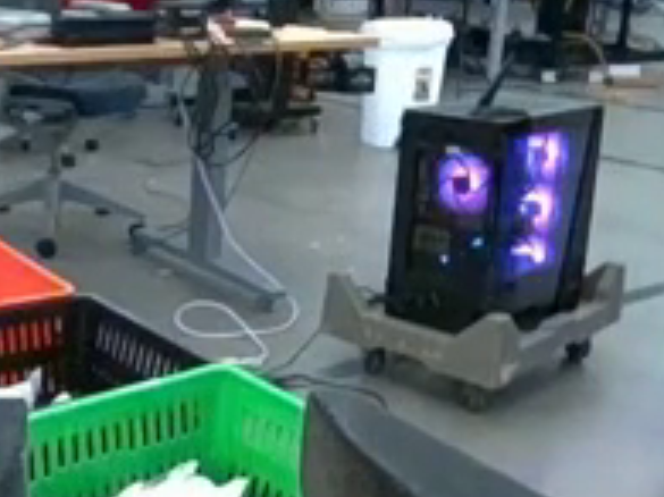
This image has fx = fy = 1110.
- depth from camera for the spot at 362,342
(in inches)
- 99.0 in
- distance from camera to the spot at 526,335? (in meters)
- 2.503 m
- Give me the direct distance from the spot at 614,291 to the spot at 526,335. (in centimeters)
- 40.7 cm
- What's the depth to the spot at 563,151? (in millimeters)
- 2543 mm
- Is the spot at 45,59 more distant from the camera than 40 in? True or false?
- True
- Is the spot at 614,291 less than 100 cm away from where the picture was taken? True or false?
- False
